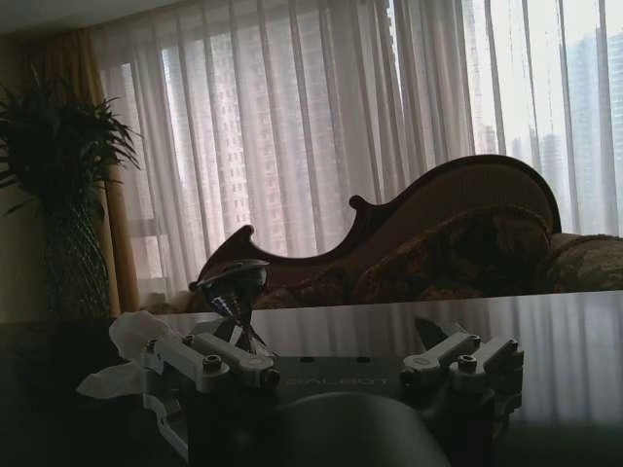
- Compare the depth of the point at (200, 143) and the white wad at pixel (132, 336); which is closer to the camera?
(A) the point at (200, 143) (B) the white wad at pixel (132, 336)
- B
- What's the range from the camera to the point at (555, 115)?
(A) 136.2 cm (B) 203.7 cm
- B
- Along the viewing direction, how far away is the can at pixel (238, 288)?
(A) 13.5 cm (B) 26.6 cm
- B
- In three-dimensional space, how far apart are the white wad at pixel (132, 336) and the can at pixel (238, 288)?
(A) 5.0 cm (B) 20.8 cm (C) 13.0 cm (D) 8.1 cm
- C
- Can you see whether the point at (330, 318) or the point at (292, 53) is farther from the camera?
(A) the point at (292, 53) (B) the point at (330, 318)
- A
- What's the distance to the point at (351, 348) from the camera position?
(A) 38.1 cm (B) 20.0 cm
- A
- Tell me how far it is between the point at (81, 387) and the point at (292, 53).
(A) 235.1 cm (B) 357.7 cm
- A
